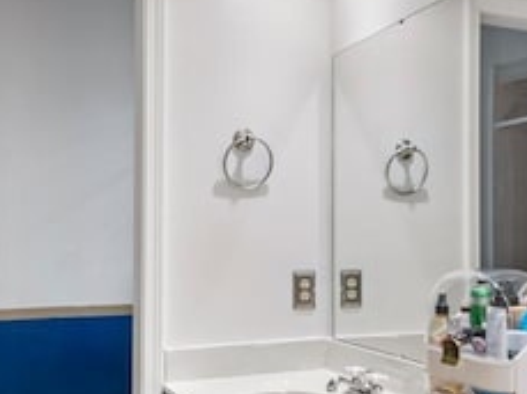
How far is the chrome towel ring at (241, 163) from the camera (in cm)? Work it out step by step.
Edges: (247, 128), (247, 192)
Actual size ≈ 19.7 cm
Apparent size = 192 − 128 = 64 px
Focal length ≈ 670 px
Depth = focal length × actual size / apparent size = 670 × 19.7 / 64 = 206.2 cm
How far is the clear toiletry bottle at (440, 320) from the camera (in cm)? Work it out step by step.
Edges: (444, 291), (436, 343)
Actual size ≈ 12.1 cm
Apparent size = √((444 − 436)² + (343 − 291)²) = 53 px
Depth = focal length × actual size / apparent size = 670 × 12.1 / 53 = 153.0 cm
